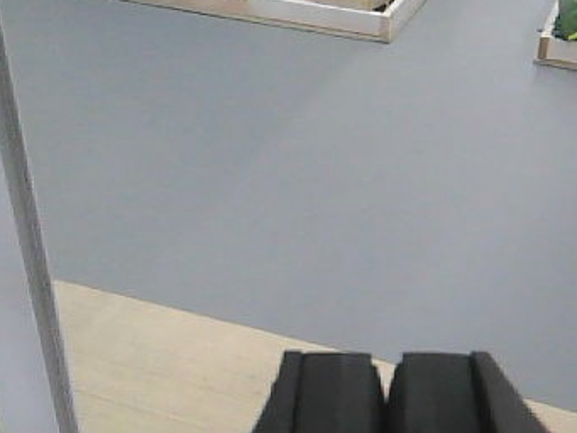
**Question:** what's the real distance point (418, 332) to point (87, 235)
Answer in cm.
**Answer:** Estimated: 77.4 centimeters.

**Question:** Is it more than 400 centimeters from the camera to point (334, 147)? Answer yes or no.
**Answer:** no

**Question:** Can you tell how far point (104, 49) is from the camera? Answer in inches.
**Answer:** I'd say 111.4 inches.

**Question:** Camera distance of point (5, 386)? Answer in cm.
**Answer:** Depth: 90.4 centimeters.

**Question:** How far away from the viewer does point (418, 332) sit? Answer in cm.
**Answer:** Roughly 161.2 centimeters from the viewpoint.

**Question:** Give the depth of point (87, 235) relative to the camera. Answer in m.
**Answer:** Point (87, 235) sits about 1.911 meters away.

